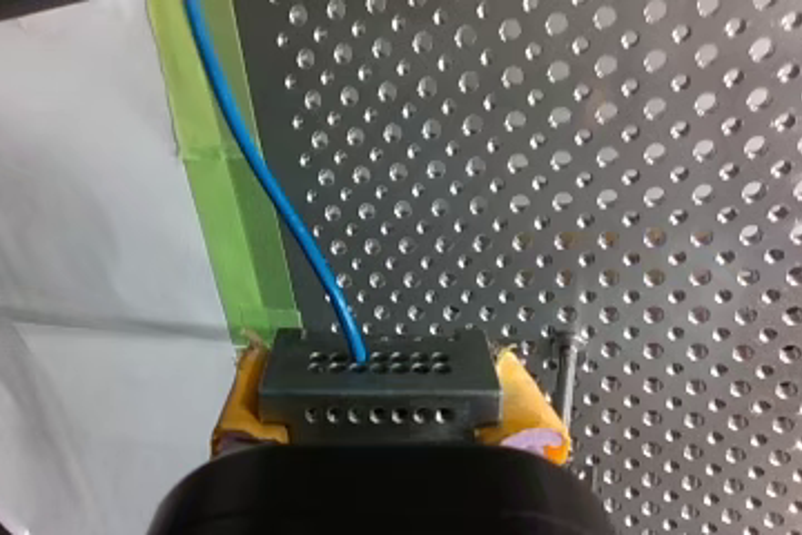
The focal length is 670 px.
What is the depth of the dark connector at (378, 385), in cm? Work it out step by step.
Physical span ≈ 4.2 cm
Edge pixels: (259, 385), (497, 385)
Apparent span = 497 − 259 = 238 px
Distance = focal length × physical span / apparent span = 670 × 4.2 / 238 = 11.8 cm
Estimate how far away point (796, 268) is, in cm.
30.5
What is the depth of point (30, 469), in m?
0.578
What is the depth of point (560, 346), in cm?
35.2
